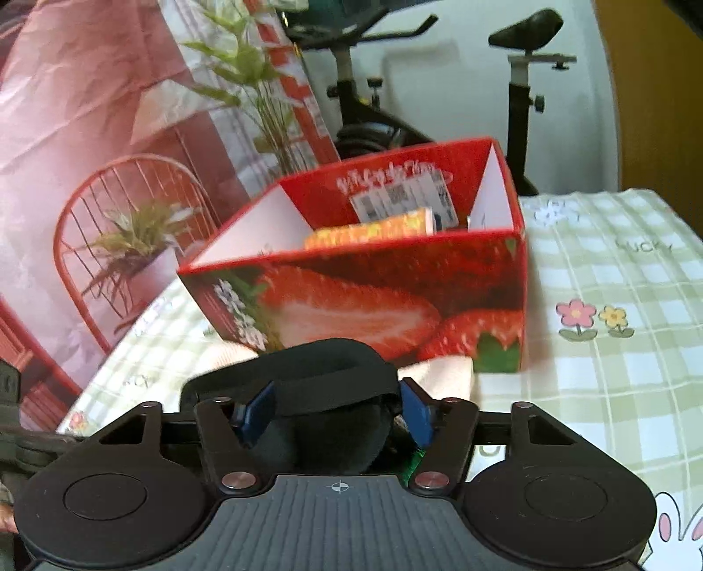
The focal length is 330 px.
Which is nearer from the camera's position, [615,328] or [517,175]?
[615,328]

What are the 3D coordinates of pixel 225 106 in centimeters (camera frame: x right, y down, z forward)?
(-29.9, -53.6, 72.4)

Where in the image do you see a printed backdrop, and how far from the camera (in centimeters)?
[110, 132], 51.5 centimeters

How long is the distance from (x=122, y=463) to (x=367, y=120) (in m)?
1.193

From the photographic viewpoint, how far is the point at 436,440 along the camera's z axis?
0.070 m

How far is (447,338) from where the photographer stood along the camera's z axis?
0.755 feet

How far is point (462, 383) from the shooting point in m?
0.200

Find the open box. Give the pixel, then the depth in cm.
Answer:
(352,299), 23.8 cm

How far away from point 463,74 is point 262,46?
72.3 centimetres

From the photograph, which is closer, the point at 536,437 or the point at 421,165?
the point at 536,437

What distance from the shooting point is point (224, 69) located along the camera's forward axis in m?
0.684

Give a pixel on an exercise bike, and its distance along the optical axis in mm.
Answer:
(523, 64), 594 mm

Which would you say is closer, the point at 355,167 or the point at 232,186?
the point at 355,167

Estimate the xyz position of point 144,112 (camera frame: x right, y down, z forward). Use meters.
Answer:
(-0.447, -0.451, 0.564)

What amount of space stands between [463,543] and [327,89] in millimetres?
1277

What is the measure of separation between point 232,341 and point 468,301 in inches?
10.05

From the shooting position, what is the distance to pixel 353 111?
1.015 m

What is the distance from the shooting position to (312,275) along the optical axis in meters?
0.236

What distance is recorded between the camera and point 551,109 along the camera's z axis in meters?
0.816

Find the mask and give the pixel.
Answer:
(325,365)

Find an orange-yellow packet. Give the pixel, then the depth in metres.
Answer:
(374, 229), 0.365 metres

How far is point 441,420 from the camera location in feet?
0.281
